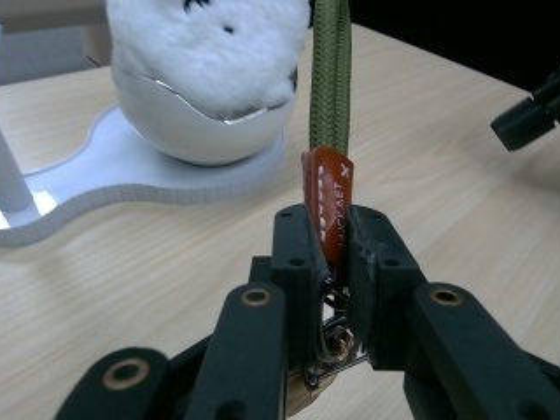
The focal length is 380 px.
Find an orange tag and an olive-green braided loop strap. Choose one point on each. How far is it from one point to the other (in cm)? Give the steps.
Orange tag: pixel (326, 165), depth ≈ 12.2 cm
Olive-green braided loop strap: pixel (331, 21), depth ≈ 13.2 cm
Gap across the image ≈ 5.2 cm
Depth gap = 13.2 − 12.2 = 1.0 cm
Straight-line distance = √(gap across the image² + depth gap²) = √(5.2² + 1.0²) = 5.3 cm
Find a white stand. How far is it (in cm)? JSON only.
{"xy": [118, 170], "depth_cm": 28.1}
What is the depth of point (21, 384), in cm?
17.8
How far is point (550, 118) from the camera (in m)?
0.316
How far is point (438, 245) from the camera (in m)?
0.280
